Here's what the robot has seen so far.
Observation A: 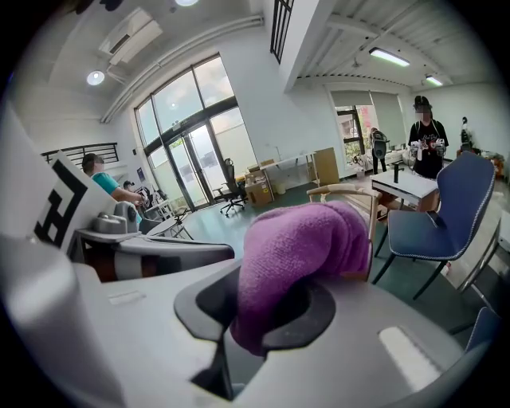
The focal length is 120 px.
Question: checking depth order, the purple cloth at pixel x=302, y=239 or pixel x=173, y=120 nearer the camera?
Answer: the purple cloth at pixel x=302, y=239

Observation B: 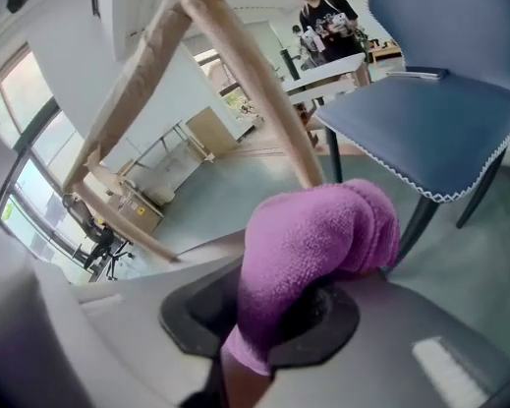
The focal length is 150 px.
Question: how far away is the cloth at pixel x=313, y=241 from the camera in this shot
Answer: 0.06 meters

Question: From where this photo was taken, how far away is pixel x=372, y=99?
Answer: 0.22 meters

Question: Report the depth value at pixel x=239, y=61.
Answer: 0.07 meters

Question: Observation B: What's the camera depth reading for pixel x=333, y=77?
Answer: 0.47 meters

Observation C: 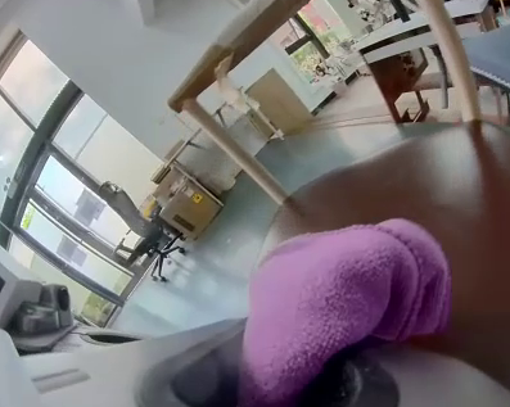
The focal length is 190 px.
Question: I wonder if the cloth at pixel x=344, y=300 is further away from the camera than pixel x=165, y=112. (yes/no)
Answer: no

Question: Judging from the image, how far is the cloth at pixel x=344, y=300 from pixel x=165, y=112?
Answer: 2.82 meters

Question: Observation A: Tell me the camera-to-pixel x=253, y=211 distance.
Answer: 2.37 meters

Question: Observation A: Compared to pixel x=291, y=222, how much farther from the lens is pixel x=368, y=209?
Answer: 1.21 meters

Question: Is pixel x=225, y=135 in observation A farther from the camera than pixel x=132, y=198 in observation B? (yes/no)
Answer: yes

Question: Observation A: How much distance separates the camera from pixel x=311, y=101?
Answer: 2.29 meters

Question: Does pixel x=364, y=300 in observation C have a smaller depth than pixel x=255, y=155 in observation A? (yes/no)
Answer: yes

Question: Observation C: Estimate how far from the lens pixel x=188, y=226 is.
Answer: 2.01 meters

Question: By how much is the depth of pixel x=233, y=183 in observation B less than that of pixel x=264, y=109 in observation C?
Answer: 1.30 meters

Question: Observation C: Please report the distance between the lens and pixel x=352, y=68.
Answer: 2.82 meters

